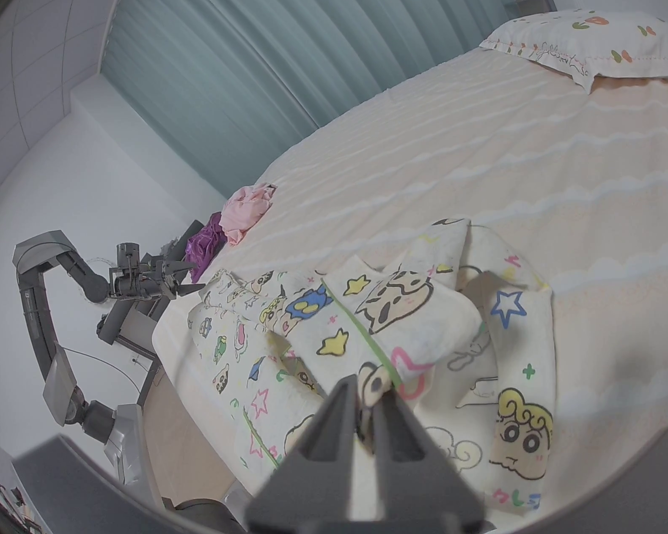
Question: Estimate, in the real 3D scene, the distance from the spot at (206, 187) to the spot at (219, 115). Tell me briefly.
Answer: Estimated: 1003 millimeters.

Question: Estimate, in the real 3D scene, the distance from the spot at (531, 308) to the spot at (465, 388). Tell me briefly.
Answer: Estimated: 60 millimeters.

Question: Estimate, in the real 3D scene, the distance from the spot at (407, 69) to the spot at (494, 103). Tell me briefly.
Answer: Estimated: 1173 millimeters.

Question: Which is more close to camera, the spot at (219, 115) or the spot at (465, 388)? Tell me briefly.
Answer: The spot at (465, 388), I think.

